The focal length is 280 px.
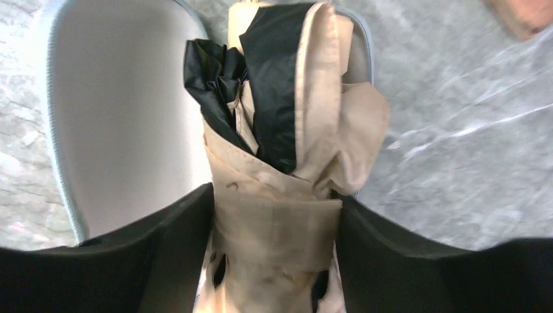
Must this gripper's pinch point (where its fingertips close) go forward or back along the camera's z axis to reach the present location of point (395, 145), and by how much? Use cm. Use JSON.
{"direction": "forward", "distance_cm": 5.0}

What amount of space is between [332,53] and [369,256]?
2.83 inches

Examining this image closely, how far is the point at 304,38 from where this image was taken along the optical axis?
4.03 inches

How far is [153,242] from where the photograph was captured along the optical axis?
8.1cm

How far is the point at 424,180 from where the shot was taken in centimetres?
21.5

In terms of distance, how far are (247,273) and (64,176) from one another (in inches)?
5.26

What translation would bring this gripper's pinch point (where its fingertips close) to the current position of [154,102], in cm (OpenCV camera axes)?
(-6.7, -4.9, 1.4)

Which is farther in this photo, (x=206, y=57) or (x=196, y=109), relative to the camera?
(x=196, y=109)

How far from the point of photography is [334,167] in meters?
0.114

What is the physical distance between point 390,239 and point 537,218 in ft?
0.874

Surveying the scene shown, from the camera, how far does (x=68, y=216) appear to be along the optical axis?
182 millimetres

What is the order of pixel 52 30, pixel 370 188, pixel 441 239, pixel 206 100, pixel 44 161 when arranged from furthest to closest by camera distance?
pixel 441 239 → pixel 370 188 → pixel 44 161 → pixel 52 30 → pixel 206 100

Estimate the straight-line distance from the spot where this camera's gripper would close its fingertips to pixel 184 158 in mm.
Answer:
65

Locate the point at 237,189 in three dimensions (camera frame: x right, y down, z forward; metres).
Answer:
(-0.018, 0.014, 0.117)

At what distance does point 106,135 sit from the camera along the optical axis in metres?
0.166

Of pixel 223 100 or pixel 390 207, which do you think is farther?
pixel 390 207

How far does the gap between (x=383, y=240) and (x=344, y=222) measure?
1.35 inches

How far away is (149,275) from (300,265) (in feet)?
0.205

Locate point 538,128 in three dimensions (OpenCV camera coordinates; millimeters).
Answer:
(195, -21, 213)

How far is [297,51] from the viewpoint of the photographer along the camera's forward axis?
0.339ft

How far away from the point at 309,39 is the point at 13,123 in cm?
16.9

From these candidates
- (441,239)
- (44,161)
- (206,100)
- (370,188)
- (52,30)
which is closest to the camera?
(206,100)

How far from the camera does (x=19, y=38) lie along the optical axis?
0.141 m

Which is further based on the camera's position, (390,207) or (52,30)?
(390,207)

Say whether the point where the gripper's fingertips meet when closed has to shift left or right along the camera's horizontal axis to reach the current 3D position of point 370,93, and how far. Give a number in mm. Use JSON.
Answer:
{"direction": "right", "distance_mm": 44}

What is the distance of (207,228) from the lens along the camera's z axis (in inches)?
5.27

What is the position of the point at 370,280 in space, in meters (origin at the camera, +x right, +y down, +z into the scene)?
(0.025, 0.035, 0.078)
